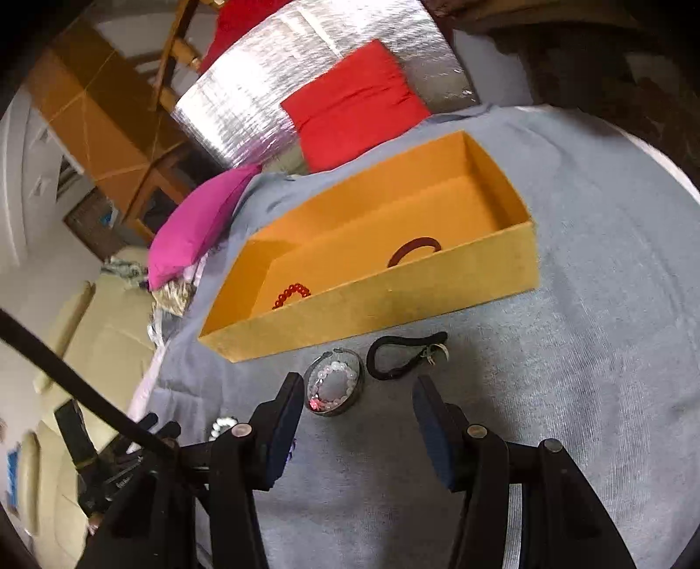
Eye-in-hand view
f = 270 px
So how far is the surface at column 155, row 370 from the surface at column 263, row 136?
~35.6 in

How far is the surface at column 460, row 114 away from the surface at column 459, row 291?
~19.8 in

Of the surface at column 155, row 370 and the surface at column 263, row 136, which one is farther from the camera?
the surface at column 263, row 136

